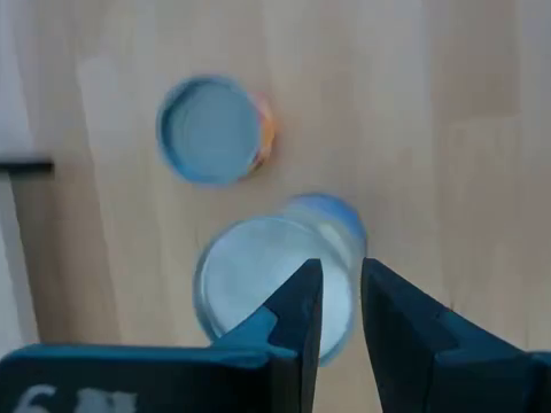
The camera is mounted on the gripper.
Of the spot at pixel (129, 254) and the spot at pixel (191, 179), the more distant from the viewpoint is the spot at pixel (129, 254).
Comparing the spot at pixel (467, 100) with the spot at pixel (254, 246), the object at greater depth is the spot at pixel (467, 100).
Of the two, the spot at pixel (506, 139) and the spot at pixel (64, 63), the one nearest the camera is the spot at pixel (506, 139).
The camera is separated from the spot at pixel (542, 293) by 20.5 cm.
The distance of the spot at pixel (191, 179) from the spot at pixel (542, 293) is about 21.7 cm.
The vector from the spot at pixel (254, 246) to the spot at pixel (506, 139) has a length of 15.8 cm.
